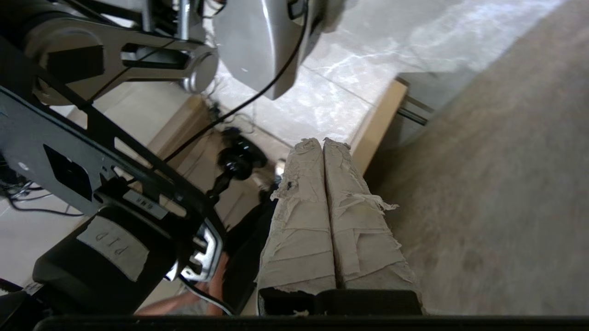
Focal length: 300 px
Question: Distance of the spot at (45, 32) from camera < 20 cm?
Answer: no

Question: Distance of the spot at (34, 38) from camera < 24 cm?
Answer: no

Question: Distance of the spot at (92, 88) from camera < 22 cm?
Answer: no

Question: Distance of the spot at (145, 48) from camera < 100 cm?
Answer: yes

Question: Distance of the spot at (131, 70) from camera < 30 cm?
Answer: no

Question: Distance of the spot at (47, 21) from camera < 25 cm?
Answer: no

